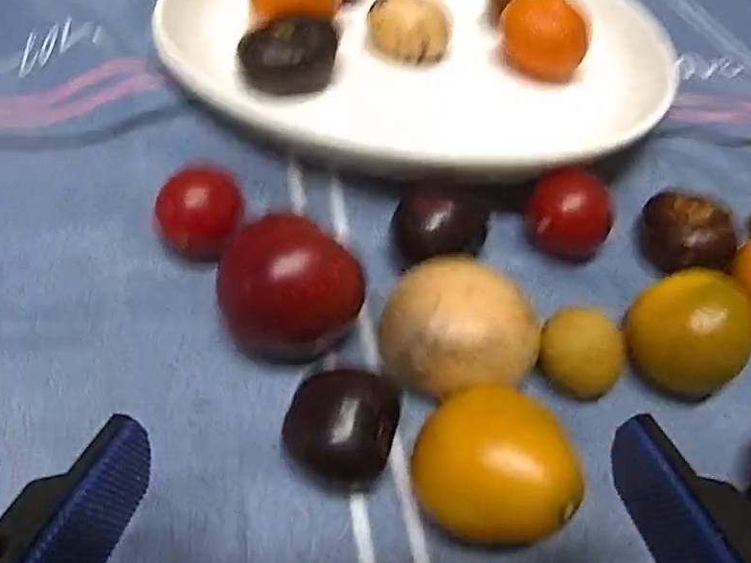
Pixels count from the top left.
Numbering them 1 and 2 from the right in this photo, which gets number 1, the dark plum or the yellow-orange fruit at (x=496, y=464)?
the yellow-orange fruit
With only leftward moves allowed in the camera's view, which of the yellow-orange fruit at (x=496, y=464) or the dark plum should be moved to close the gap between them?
the yellow-orange fruit
